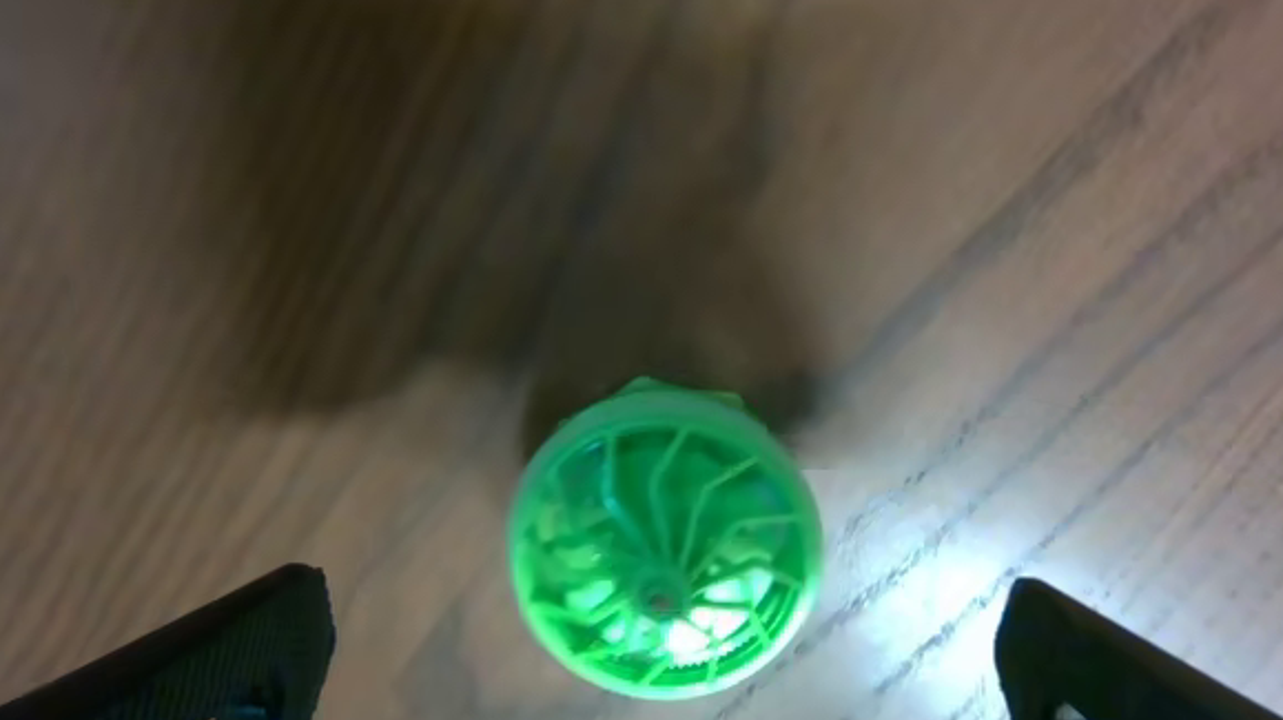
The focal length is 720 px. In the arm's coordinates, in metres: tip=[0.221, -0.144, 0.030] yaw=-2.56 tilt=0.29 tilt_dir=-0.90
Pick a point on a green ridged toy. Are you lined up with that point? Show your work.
Green ridged toy: pixel (663, 528)
Going straight down, the gripper lands at: (656, 572)
Error right in the picture ~ 0.001 m
Error up in the picture ~ 0.007 m
Picture right, in the arm's axes = (cos(yaw), sin(yaw)) = (cos(-2.56), sin(-2.56)) = (-0.836, -0.549)
Picture up, in the arm's axes = (-sin(yaw), cos(yaw)) = (0.549, -0.836)
Move = error right * picture right + error up * picture up = 0.001 * (-0.836, -0.549) + 0.007 * (0.549, -0.836) = (0.003, -0.006) m
Target = tip + move = (0.221, -0.144) + (0.003, -0.006) = (0.224, -0.150) m
Distance to move = sqrt(0.003**2 + (-0.006)**2) = 0.007 m
Lined up (within 0.02 m)? 0.007 < 0.02, so yes
